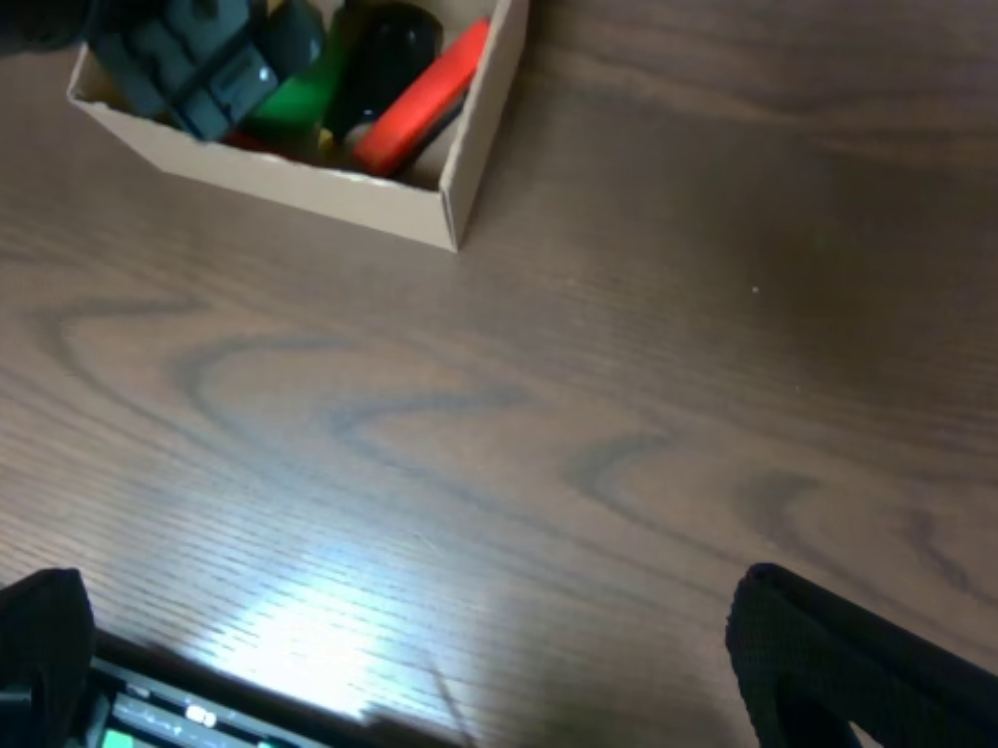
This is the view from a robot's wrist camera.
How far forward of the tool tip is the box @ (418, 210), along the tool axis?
Roughly 9.9 in.
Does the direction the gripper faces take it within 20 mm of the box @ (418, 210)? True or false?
true
